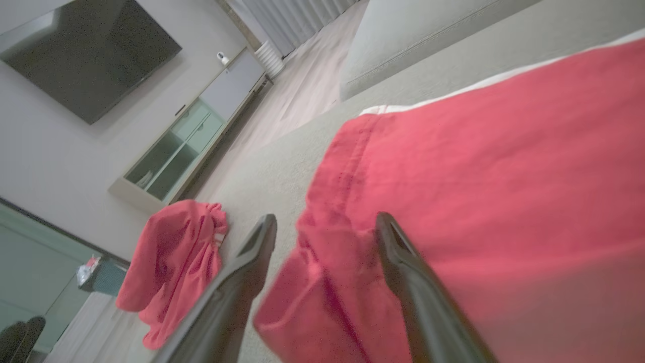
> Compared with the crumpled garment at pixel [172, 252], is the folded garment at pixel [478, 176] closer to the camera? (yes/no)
yes
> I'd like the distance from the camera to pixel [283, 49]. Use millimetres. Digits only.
3699
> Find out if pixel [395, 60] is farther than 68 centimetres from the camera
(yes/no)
no
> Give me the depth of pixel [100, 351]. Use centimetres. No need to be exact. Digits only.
137
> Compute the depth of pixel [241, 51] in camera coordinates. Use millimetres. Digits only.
2629
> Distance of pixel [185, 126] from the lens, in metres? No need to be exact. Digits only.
2.07
